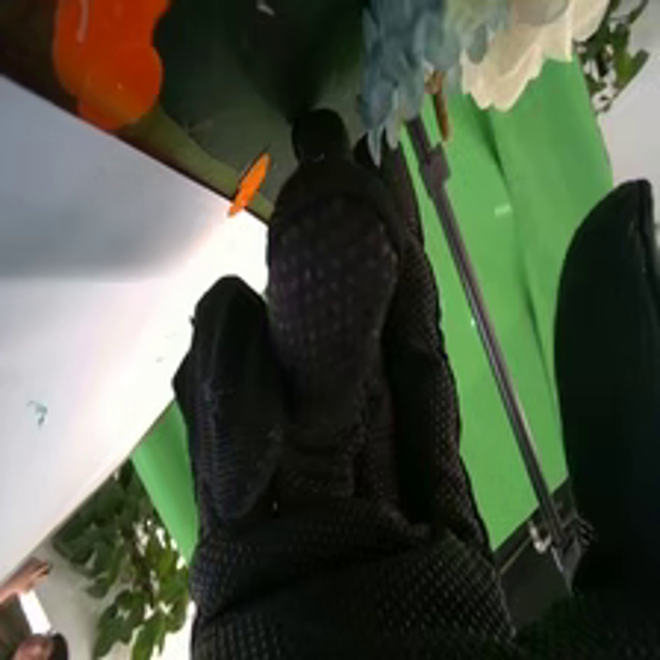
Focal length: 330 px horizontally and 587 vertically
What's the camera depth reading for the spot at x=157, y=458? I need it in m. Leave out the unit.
1.34
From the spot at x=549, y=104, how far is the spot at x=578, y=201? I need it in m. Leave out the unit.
0.24
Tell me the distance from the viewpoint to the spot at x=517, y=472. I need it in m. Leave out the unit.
1.32
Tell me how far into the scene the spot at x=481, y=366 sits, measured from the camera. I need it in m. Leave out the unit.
1.30
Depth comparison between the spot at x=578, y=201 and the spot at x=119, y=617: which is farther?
spot at x=119, y=617
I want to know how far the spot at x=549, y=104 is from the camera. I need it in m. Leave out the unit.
1.23
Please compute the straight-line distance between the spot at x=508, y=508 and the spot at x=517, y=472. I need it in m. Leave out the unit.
0.09
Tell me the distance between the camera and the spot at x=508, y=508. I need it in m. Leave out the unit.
1.33
